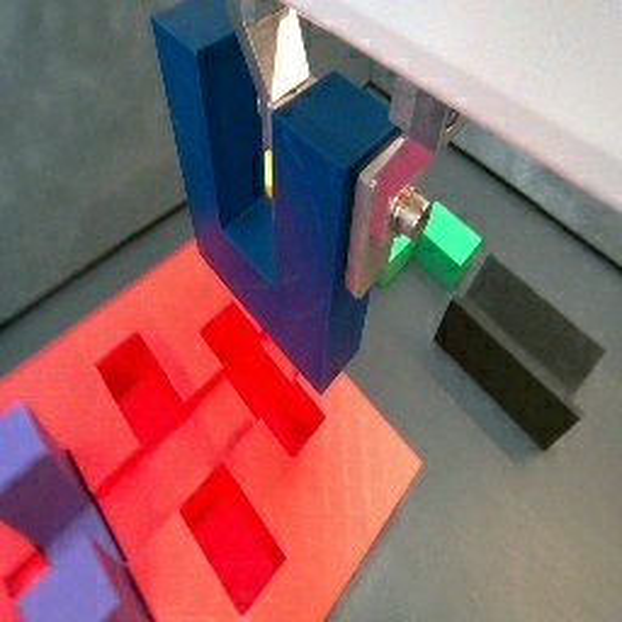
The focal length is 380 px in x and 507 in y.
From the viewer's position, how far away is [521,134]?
61 millimetres

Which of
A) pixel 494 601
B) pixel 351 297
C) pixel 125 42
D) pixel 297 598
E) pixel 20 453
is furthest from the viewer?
pixel 125 42

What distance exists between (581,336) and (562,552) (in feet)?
0.480

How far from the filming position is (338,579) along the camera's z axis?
22.0 cm

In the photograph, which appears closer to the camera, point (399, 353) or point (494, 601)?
point (494, 601)

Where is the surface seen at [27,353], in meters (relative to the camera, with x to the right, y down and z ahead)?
(-0.242, 0.026, 0.330)

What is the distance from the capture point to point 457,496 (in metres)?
0.302

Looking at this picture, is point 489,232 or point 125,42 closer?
point 125,42

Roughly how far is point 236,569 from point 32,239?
0.286 m

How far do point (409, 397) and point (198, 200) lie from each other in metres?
0.230

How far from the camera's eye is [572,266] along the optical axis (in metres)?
0.440

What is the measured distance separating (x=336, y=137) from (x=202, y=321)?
202 mm

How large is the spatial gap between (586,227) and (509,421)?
244mm

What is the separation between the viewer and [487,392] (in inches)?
13.69

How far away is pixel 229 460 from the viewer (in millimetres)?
248

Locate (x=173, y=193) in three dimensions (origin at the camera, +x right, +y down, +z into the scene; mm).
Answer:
(-143, -100, 418)

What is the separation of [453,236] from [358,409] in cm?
20.8

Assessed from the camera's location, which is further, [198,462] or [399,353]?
[399,353]

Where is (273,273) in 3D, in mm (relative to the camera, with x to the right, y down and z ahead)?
(-15, -15, 184)

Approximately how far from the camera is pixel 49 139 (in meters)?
0.349

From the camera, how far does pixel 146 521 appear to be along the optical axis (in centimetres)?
23.5

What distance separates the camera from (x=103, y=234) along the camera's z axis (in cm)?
37.8

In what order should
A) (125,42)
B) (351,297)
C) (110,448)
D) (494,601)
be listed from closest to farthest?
(351,297)
(110,448)
(494,601)
(125,42)
